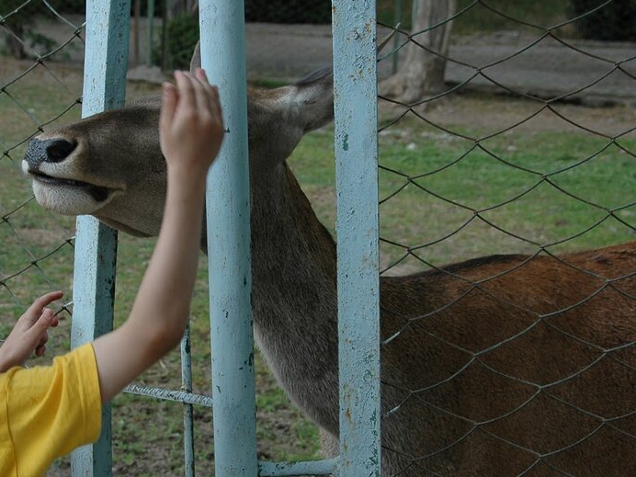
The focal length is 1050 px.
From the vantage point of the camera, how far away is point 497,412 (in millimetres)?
2991

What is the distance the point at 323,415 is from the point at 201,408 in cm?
229

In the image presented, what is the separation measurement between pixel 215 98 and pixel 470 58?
52.7ft

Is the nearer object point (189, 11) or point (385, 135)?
point (385, 135)

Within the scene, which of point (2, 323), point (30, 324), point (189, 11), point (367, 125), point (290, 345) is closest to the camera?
point (367, 125)

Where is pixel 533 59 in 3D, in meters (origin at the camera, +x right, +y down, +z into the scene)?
(3.41, -2.84, 17.23)

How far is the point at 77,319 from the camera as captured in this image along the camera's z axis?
213cm

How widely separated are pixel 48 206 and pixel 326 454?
1.30 m

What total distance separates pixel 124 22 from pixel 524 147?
9021 millimetres

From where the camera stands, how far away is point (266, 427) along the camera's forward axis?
15.7 feet

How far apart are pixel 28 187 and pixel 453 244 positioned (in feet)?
11.2

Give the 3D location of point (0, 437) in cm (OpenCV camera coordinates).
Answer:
(-54, 34, 175)

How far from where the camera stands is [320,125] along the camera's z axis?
2.56 metres

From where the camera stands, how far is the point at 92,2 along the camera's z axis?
209cm

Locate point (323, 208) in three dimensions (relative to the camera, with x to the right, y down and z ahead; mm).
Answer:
(38, -238, 8326)

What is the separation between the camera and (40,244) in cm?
706

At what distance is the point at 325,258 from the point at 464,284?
57 cm

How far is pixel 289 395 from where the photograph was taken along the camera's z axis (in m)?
2.86

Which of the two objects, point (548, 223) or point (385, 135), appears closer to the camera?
point (548, 223)

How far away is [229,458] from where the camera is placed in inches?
75.8

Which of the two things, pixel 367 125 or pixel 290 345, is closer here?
pixel 367 125

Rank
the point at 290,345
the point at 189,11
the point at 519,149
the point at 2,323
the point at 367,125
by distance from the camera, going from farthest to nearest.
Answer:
the point at 189,11 → the point at 519,149 → the point at 2,323 → the point at 290,345 → the point at 367,125

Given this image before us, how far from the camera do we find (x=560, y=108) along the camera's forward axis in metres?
14.0
